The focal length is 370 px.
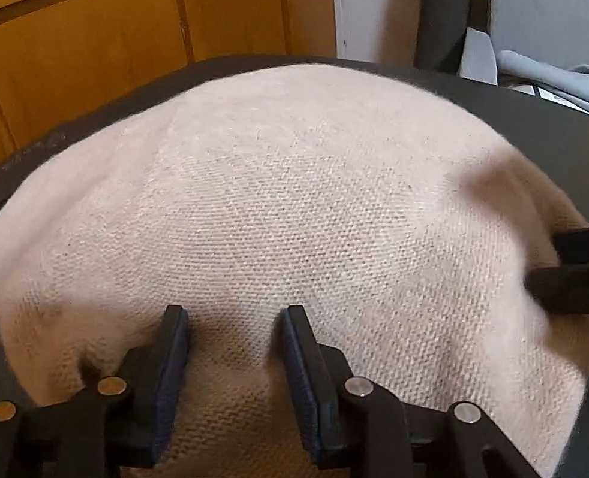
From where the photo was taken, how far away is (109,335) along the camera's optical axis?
0.354ft

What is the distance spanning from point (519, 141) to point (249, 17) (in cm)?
62.9

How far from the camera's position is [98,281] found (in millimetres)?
116

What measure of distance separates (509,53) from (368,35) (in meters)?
0.637

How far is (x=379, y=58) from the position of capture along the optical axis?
1263mm

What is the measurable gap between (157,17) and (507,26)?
0.886 m

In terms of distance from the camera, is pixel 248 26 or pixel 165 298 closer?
pixel 165 298

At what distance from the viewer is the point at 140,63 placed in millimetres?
507

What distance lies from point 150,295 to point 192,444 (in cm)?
5.1

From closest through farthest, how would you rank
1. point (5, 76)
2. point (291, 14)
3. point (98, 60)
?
point (5, 76) → point (98, 60) → point (291, 14)

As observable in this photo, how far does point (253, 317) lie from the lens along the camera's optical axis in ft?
0.370

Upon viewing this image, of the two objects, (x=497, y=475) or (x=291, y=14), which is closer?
(x=497, y=475)

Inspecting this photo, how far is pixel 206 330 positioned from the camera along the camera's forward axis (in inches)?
4.39

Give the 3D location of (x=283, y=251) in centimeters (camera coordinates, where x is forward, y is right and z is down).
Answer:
(12.5, -0.4, 0.4)

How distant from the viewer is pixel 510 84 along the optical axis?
0.712 m

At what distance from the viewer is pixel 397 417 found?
0.234 feet

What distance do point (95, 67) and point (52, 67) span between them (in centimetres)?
7.2

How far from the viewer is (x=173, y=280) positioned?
0.118 meters

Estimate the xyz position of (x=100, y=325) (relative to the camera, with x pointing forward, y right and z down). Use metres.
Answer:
(0.109, -0.064, 0.030)

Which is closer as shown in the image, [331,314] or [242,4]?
[331,314]

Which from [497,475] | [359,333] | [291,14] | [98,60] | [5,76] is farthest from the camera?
[291,14]

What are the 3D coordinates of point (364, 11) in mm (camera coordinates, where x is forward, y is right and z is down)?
(1146, 285, -812)
